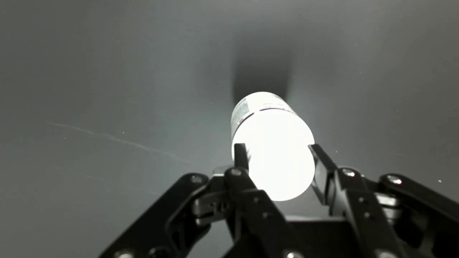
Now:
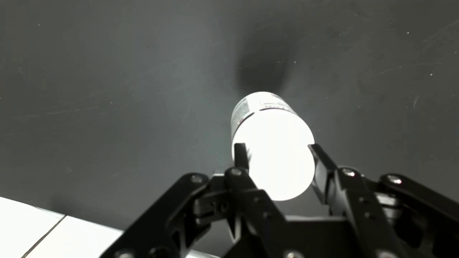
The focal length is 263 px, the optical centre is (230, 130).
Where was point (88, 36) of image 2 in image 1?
out of view
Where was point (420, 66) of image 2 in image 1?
out of view
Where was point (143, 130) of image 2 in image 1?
out of view
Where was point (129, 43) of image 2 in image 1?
out of view
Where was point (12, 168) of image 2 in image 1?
out of view
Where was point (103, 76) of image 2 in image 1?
out of view
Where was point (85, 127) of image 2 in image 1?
out of view
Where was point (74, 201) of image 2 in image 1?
out of view
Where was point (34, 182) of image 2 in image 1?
out of view
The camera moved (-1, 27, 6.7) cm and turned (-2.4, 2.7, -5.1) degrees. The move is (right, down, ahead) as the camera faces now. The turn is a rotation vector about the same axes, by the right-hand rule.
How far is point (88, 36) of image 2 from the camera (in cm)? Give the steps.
Same point in image 1: out of view, so can't triangulate
Depth: about 29.7 cm
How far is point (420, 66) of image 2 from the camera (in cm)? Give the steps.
Same point in image 1: out of view, so can't triangulate
Depth: about 29.1 cm
